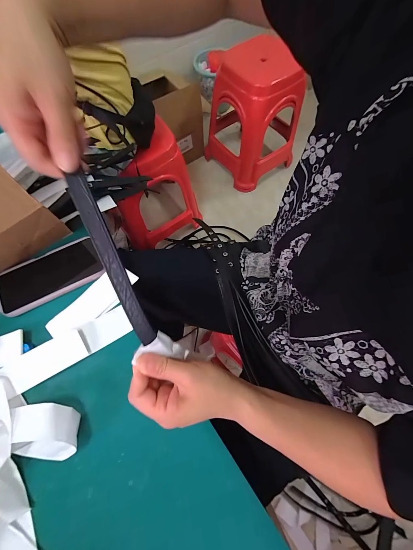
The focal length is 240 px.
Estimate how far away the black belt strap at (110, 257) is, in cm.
22.1
